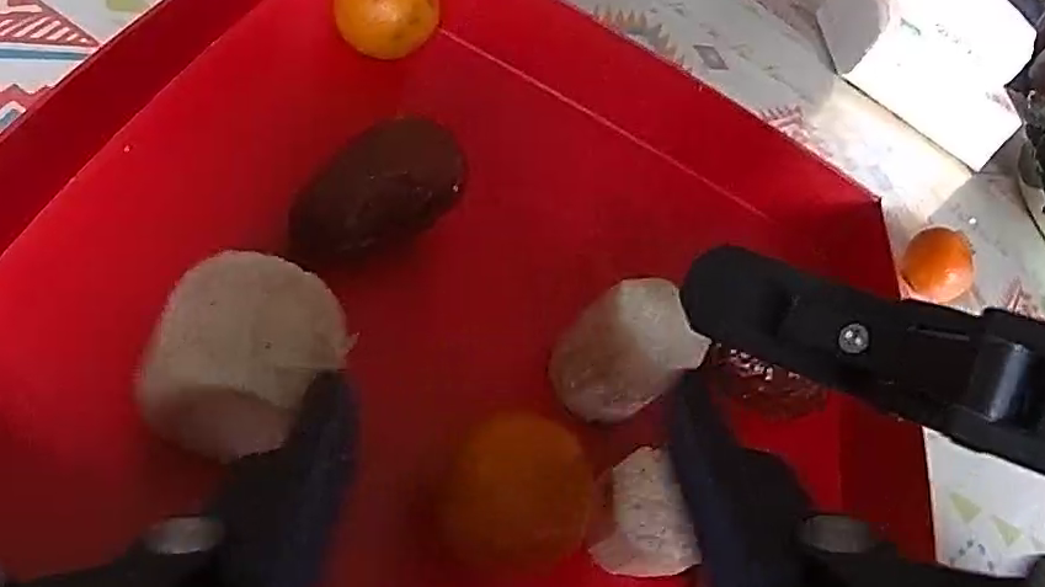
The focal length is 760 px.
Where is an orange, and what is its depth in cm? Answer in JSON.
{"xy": [388, 1], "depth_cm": 22.1}
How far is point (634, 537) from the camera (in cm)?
14.6
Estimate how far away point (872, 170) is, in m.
0.372
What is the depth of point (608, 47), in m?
0.256
